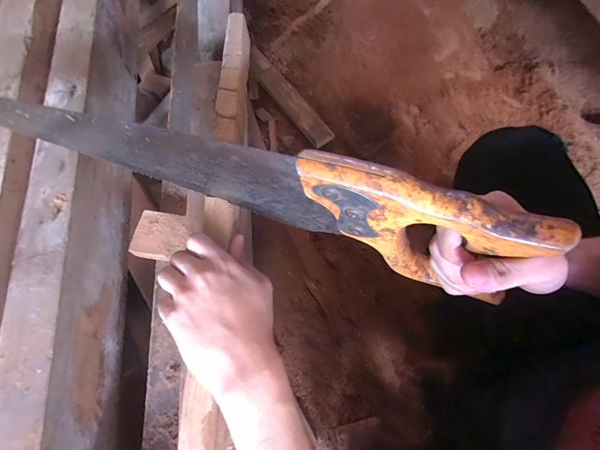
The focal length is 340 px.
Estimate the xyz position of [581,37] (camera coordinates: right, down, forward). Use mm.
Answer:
(828, -552, 1019)

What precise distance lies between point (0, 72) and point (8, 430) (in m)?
0.43

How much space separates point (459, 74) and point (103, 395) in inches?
43.08

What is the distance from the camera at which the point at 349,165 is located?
0.706ft

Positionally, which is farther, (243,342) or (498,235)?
(243,342)

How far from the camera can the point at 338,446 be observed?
23.59 inches

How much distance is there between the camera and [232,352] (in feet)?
0.78

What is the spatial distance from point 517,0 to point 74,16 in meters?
1.30

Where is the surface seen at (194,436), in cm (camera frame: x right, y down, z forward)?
(-7.7, 15.4, 24.3)

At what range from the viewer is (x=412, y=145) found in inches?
34.97

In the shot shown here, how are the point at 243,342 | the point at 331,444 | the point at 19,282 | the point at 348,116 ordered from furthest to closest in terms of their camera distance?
1. the point at 348,116
2. the point at 331,444
3. the point at 19,282
4. the point at 243,342

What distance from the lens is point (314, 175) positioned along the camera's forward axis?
219mm

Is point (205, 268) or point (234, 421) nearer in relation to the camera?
point (234, 421)

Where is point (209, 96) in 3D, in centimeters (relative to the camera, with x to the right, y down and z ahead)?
(-11.4, -16.1, 41.9)

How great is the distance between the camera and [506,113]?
0.92 metres

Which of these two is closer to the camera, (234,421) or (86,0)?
(234,421)

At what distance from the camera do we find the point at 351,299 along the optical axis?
0.70m

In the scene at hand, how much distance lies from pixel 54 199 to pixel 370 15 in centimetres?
106.3

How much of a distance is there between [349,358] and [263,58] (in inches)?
32.32

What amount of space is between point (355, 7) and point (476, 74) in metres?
0.44

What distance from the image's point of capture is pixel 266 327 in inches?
10.28

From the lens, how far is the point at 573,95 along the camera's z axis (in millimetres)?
973

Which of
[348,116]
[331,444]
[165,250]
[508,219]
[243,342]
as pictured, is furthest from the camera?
[348,116]
